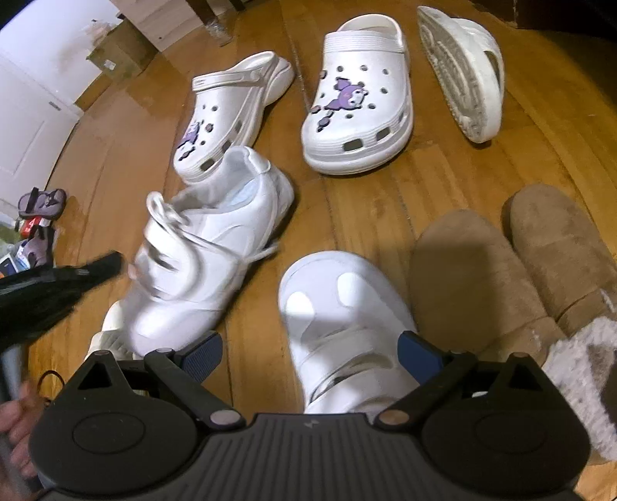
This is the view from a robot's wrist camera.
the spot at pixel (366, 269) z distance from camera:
229mm
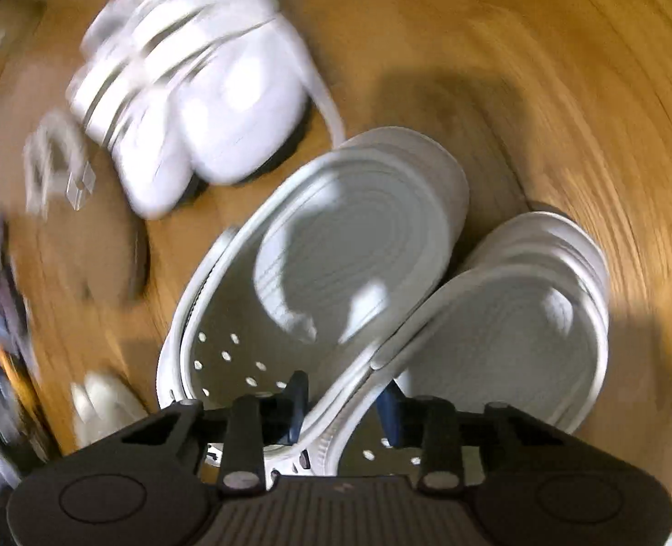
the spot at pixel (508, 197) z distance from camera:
165mm
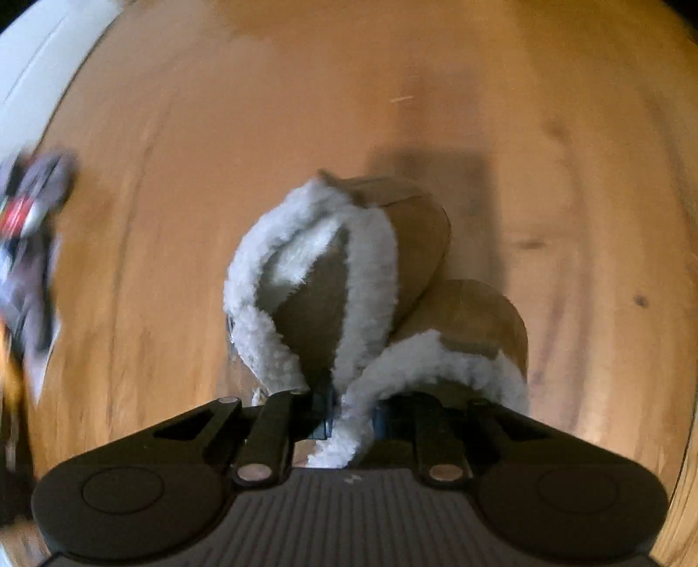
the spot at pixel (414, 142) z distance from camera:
245mm
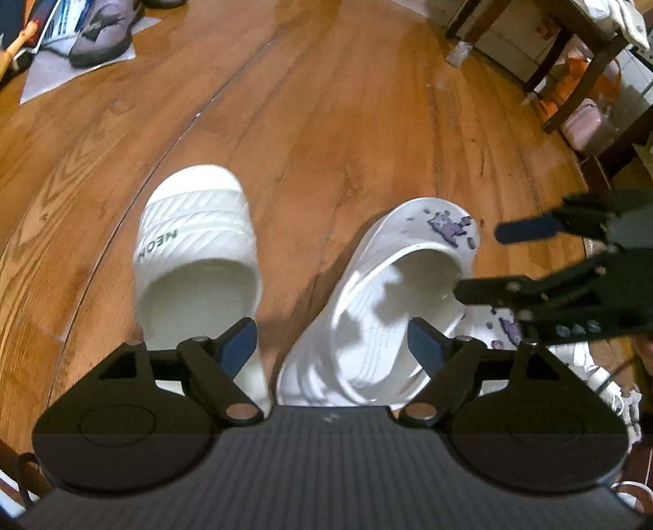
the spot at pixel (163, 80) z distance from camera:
343mm
